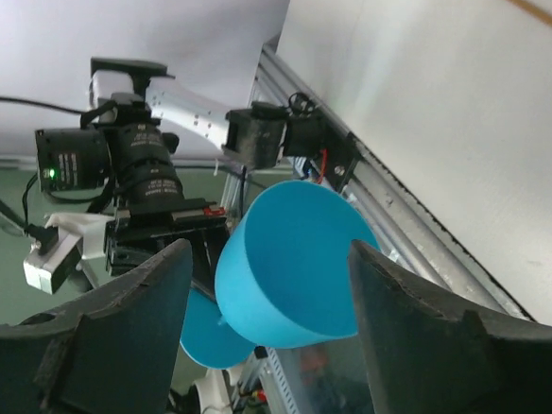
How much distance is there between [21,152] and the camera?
73.2 cm

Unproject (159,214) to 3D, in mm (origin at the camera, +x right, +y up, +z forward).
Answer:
(-96, -6, 302)

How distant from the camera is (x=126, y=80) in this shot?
0.550 meters

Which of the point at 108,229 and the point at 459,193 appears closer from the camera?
the point at 108,229

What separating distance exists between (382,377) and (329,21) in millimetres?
560

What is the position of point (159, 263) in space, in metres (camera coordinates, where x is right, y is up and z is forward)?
(-0.036, -0.017, 0.113)

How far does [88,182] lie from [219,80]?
1.723 feet

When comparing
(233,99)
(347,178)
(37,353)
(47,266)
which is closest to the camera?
(37,353)

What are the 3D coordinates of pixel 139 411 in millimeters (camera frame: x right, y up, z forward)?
(-33, -50, 89)

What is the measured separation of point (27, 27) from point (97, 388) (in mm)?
741

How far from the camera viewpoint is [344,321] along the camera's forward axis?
168 mm

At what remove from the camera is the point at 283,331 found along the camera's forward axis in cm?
17.1

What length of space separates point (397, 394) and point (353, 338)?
1.459ft

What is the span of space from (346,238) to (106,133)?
27.6 centimetres

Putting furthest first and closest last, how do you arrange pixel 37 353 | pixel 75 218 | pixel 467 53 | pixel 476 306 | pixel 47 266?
pixel 467 53 → pixel 75 218 → pixel 47 266 → pixel 476 306 → pixel 37 353

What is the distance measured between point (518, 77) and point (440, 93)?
7.8cm

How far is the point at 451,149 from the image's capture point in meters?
0.370

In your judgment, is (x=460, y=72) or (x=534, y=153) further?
(x=460, y=72)

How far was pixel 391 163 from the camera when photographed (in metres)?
0.445

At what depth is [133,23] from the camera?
0.660m

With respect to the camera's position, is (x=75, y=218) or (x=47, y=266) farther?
(x=75, y=218)

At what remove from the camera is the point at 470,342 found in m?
0.058

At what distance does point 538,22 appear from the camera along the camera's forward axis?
0.295 m
